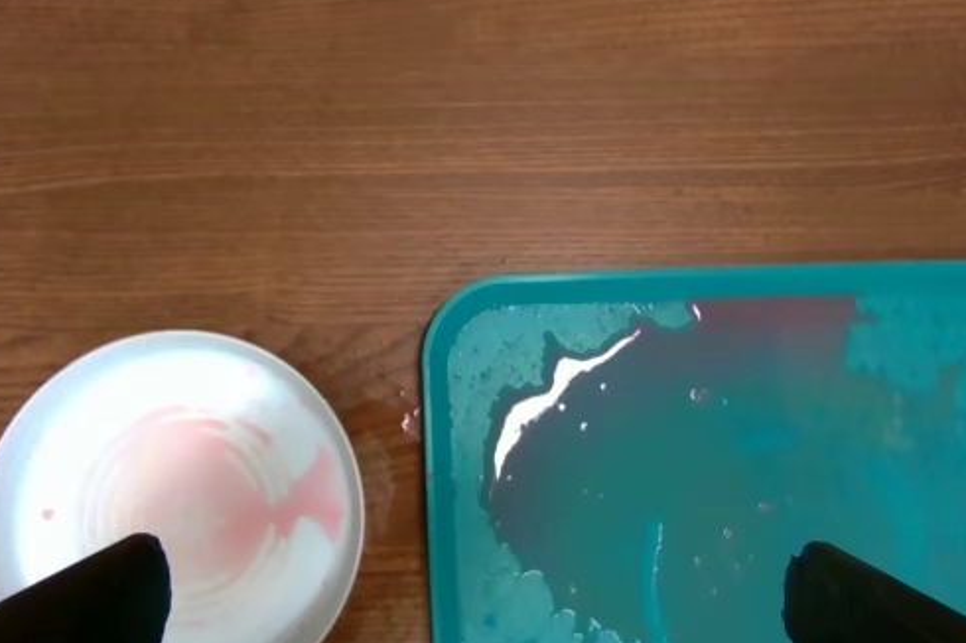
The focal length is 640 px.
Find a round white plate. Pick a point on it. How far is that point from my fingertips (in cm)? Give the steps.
Where the fingertips would meet: at (474, 569), depth ≈ 9.5 cm
Round white plate: at (176, 440), depth ≈ 33.3 cm
Ahead = object depth - fingertip depth = 33.3 - 9.5 = 23.8 cm
Right of the fingertips ≈ -15.8 cm
Down from the fingertips ≈ 1.7 cm
Total distance = √(ahead² + right² + down²) = √(23.8² + (-15.8)² + 1.7²) = 28.6 cm
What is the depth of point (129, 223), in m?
0.357
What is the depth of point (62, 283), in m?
0.349
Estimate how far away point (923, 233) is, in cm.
40.0
